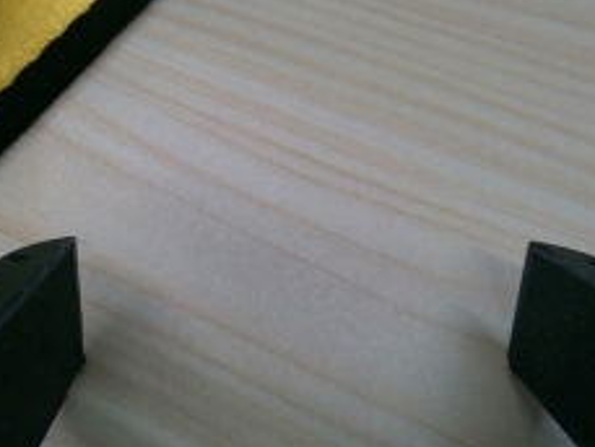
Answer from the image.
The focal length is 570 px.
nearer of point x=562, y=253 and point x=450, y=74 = point x=562, y=253
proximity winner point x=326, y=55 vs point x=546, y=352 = point x=546, y=352
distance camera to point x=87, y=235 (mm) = 111
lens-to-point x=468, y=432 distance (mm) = 100
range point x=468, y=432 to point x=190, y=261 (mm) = 59
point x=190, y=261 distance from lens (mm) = 111
